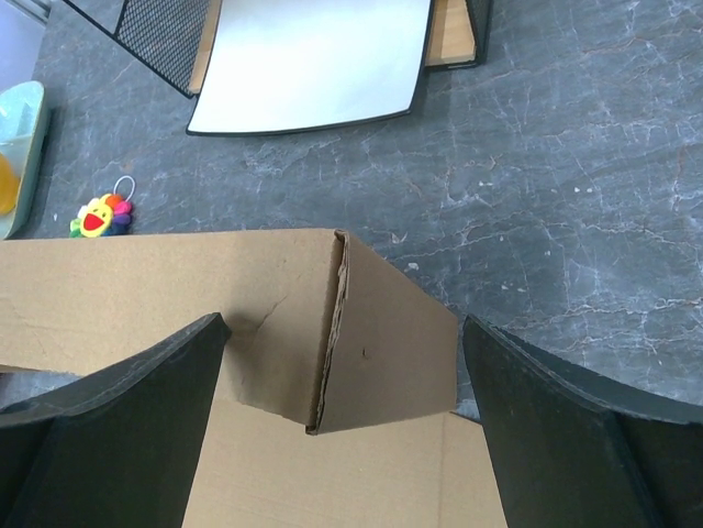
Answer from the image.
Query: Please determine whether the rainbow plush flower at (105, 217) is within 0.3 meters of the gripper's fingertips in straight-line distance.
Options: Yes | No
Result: No
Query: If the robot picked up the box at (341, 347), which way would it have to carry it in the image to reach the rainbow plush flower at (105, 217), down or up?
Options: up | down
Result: up
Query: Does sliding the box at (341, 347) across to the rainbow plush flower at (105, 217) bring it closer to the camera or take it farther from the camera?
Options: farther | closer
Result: farther
